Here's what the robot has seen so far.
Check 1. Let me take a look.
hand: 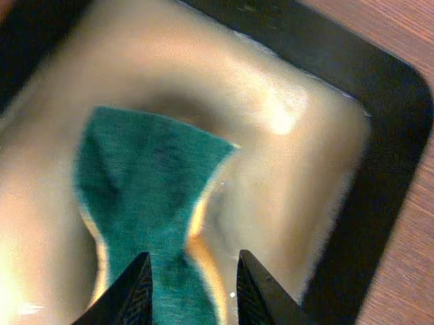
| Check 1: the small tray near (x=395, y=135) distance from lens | 15 centimetres |
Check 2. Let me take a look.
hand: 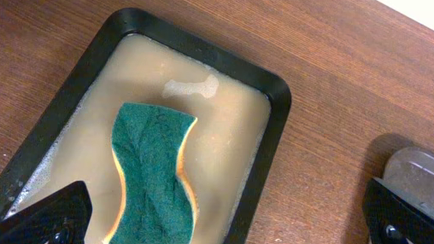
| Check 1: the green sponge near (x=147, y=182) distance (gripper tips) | 5 centimetres |
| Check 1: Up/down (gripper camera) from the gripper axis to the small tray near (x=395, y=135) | Up |
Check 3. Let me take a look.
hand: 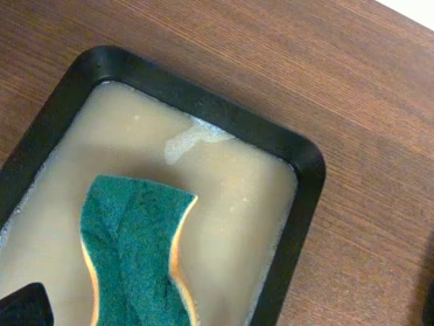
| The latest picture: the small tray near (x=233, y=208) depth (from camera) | 29 centimetres |
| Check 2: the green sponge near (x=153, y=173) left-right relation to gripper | Left |
